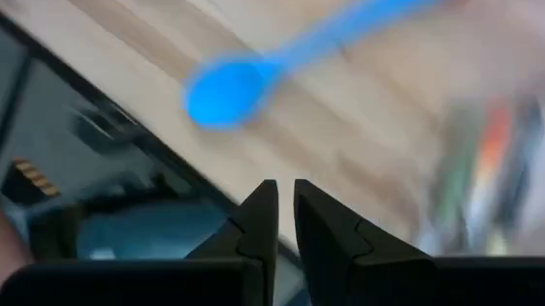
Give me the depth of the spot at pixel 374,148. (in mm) Roughly 331 mm.
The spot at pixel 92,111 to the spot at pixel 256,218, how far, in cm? ~36.5 cm
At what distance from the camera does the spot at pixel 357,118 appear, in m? 0.329 m, roughly.
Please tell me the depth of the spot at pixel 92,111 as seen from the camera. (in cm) Maybe 36.6 cm.
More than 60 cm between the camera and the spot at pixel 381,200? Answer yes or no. no
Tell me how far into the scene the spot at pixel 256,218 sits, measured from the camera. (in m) Maybe 0.076 m.
